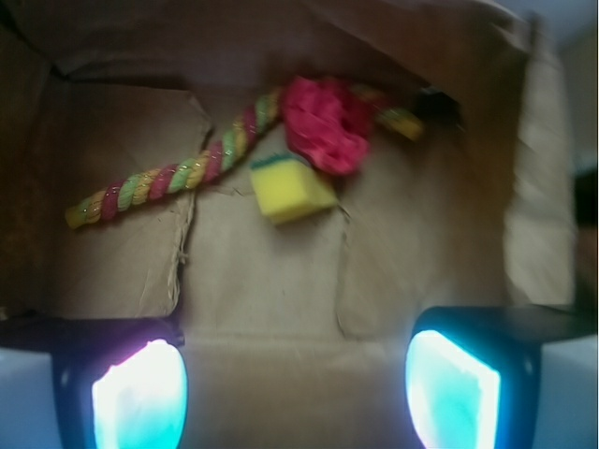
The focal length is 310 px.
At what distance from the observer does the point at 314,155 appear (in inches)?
6.85

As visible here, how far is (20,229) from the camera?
0.17 meters

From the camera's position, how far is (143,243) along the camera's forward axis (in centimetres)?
19.3

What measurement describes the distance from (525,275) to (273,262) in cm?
13.5

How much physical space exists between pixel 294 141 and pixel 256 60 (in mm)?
65

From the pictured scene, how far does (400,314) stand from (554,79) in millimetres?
157

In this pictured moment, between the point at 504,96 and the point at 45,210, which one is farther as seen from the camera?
the point at 45,210

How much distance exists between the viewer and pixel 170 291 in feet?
0.58

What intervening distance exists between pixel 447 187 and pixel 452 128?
0.130 feet

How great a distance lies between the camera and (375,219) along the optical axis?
0.21 meters

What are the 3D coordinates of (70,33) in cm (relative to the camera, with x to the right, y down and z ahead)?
(-11.4, -10.4, 15.0)

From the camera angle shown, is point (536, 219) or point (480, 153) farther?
point (480, 153)

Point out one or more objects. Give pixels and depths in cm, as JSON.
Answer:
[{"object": "sponge", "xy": [289, 186], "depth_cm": 15.6}]

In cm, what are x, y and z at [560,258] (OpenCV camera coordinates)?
(10.0, 1.1, 10.4)

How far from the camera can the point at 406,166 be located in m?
0.21

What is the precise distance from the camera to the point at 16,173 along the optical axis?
17.1 cm

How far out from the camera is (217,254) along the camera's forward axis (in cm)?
19.9
